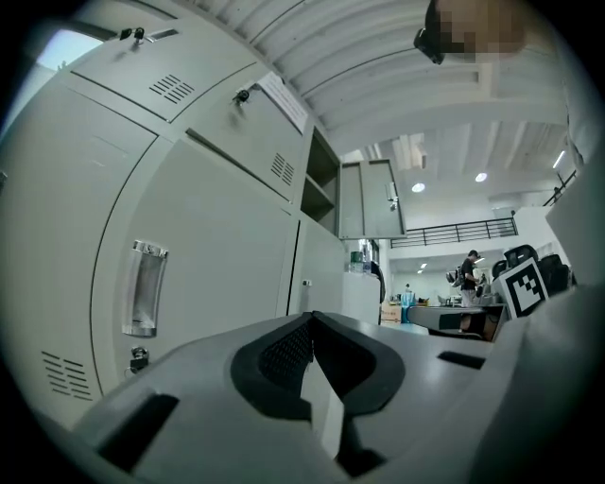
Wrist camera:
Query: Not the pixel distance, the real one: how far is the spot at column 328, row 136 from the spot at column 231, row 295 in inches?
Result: 71.7
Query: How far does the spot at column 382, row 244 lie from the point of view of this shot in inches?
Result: 197.9
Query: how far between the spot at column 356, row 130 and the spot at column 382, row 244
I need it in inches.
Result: 183.5
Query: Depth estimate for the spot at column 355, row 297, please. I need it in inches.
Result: 21.0
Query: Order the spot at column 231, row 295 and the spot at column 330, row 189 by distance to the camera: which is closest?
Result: spot at column 231, row 295
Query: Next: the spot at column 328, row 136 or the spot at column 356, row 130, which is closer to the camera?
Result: spot at column 356, row 130
